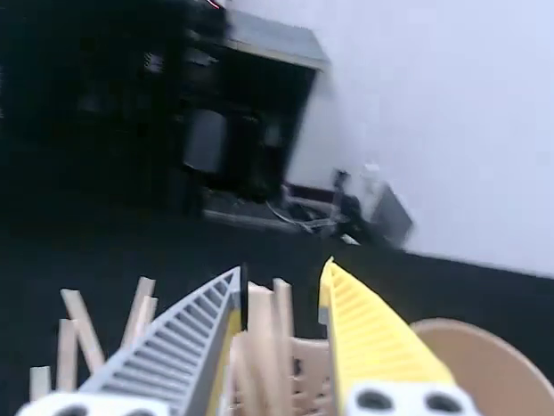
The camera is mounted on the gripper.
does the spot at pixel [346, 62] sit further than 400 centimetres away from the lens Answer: No.
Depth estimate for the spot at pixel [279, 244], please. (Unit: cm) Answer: About 52.3 centimetres.
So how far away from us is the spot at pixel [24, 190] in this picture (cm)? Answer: About 48.8 centimetres.
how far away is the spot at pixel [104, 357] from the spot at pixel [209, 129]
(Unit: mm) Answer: About 581 millimetres.
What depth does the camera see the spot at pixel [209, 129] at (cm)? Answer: About 84.7 centimetres.
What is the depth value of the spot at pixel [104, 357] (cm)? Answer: About 34.4 centimetres.
